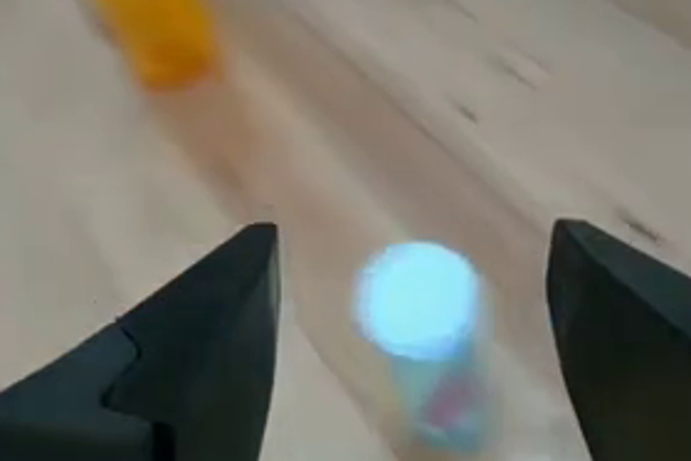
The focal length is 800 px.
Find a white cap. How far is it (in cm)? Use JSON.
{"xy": [418, 292], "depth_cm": 17.9}
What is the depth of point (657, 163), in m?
0.265
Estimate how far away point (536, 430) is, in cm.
21.4
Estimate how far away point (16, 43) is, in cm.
38.6
